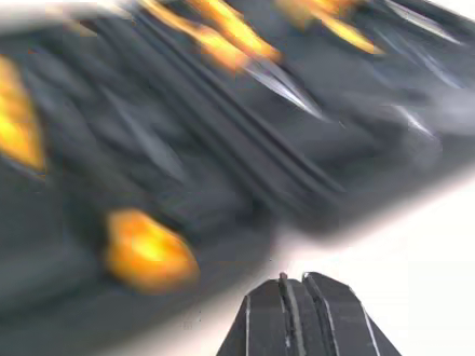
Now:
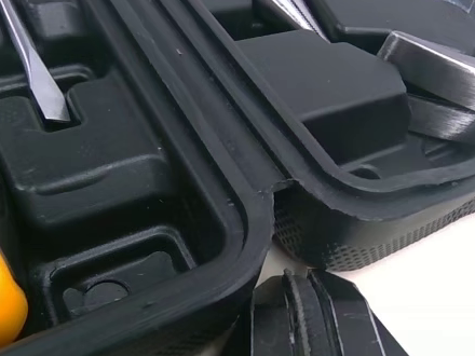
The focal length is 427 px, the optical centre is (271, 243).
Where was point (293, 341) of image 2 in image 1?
on the gripper
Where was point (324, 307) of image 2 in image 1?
on the gripper
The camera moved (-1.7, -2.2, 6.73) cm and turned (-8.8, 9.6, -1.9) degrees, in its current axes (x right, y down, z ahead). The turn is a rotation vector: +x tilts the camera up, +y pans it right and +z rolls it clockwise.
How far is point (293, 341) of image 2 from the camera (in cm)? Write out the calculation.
In image 1: it moves with the camera, so can't triangulate
Estimated depth ≈ 6.6 cm
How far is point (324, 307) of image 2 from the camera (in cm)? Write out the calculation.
In image 1: it moves with the camera, so can't triangulate
Estimated depth ≈ 7.2 cm
